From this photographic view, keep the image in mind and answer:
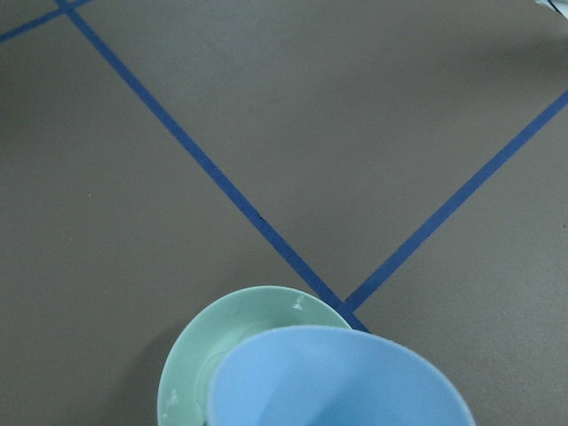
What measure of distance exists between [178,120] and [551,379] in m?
0.364

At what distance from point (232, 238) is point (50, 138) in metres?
0.198

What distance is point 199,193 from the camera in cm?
34.7

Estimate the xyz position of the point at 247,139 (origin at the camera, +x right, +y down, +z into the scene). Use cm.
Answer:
(-3.4, -6.6, 37.6)

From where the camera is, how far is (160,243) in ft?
1.063

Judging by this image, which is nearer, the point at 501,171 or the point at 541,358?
the point at 541,358

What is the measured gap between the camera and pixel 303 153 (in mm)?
369

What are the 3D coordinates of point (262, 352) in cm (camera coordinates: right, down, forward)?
(-0.9, 6.0, 17.4)

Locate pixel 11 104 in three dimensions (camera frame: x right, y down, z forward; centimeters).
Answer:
(-26.2, -10.3, 39.2)

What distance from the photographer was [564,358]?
0.946 feet

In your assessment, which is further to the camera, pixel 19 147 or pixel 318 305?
pixel 19 147

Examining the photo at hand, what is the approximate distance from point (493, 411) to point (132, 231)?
0.292 meters

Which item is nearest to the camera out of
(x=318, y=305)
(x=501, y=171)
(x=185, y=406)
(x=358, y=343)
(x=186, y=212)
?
(x=358, y=343)

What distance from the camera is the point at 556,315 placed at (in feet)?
0.994

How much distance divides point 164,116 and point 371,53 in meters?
0.225

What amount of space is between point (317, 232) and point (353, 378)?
6.57 inches

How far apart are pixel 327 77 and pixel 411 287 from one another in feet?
0.745

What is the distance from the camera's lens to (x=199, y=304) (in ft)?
0.988

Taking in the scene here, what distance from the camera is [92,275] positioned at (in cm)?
31.0

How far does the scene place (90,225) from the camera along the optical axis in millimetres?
330

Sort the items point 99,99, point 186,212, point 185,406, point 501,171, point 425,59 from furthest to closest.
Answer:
point 425,59, point 99,99, point 501,171, point 186,212, point 185,406

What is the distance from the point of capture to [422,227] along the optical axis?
0.335 m

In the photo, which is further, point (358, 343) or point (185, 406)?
point (185, 406)
